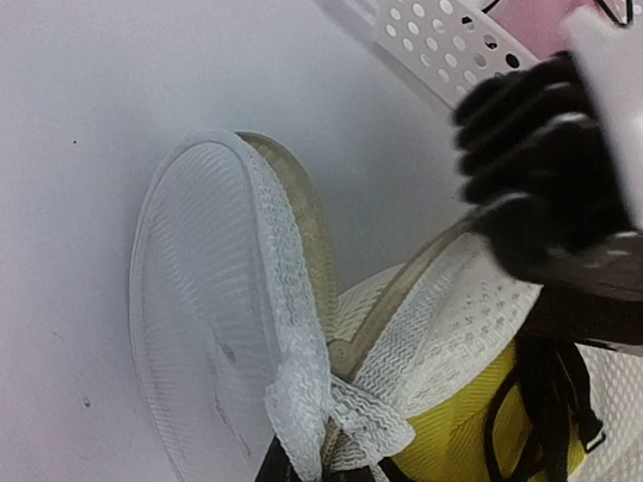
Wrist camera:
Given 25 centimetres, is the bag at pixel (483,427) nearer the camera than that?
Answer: yes
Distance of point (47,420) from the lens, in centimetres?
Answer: 17.8 centimetres
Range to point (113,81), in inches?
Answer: 9.2 inches
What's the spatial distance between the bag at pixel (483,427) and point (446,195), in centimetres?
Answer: 12.8 centimetres
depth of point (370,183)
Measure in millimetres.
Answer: 225 millimetres
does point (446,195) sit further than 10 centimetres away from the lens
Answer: yes
